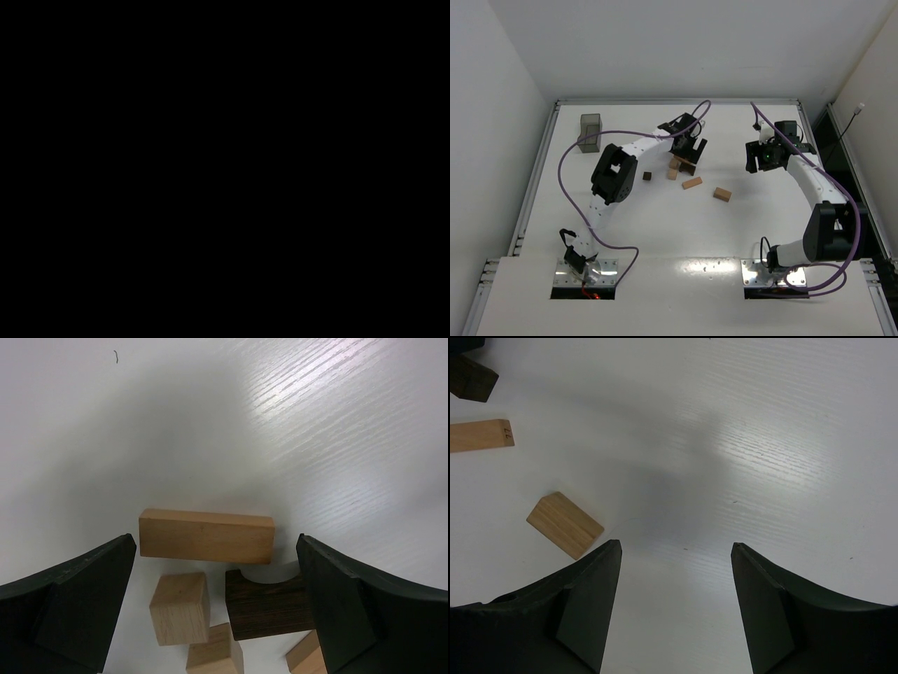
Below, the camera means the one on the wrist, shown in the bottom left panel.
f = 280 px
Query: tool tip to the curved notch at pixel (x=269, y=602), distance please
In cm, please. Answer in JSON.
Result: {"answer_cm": 4.5}
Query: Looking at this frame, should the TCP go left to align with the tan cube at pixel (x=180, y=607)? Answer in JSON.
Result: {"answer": true}
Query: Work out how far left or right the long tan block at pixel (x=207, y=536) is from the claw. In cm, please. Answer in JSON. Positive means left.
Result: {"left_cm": 0.4}
